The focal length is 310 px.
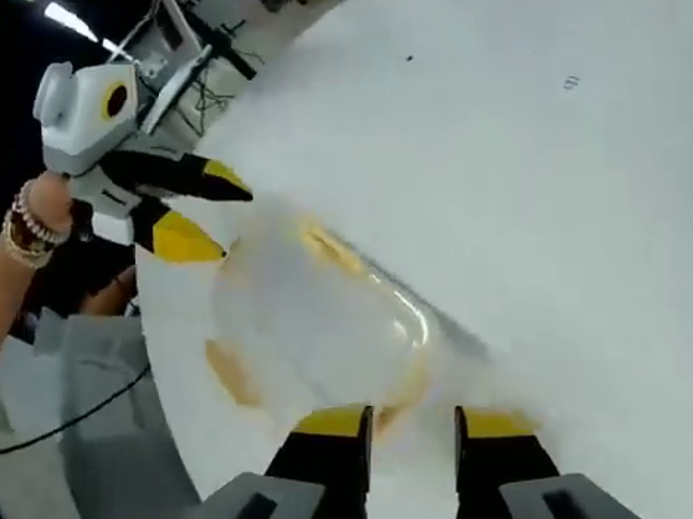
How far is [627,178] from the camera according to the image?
153mm

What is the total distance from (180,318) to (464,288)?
15.01 inches

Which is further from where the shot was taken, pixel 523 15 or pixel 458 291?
pixel 523 15

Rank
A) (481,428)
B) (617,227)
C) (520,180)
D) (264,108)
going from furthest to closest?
(264,108), (520,180), (617,227), (481,428)

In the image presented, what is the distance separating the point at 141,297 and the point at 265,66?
0.60 metres

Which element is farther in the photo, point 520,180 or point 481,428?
point 520,180

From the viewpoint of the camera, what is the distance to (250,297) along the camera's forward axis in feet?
1.04

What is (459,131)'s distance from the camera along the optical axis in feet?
0.83

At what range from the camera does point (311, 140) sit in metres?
0.37

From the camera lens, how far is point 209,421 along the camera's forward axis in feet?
0.95

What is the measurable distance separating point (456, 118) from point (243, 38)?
17.686ft

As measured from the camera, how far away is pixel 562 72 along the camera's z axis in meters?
0.21

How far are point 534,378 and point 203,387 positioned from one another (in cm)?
33.3

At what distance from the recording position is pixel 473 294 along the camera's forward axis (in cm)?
19.4

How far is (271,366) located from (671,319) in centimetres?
31.7

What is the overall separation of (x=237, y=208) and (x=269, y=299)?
0.17 m

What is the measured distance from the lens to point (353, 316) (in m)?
0.24

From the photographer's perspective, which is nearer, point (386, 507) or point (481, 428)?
point (481, 428)

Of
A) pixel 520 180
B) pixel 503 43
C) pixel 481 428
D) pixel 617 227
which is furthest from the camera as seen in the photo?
pixel 503 43

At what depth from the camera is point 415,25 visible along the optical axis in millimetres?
385

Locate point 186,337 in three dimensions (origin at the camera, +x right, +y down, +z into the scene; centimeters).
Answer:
(-21.9, 9.9, 37.0)

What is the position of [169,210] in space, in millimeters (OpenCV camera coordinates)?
(-116, -31, 178)

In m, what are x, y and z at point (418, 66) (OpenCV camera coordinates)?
(0.078, -0.241, 0.327)
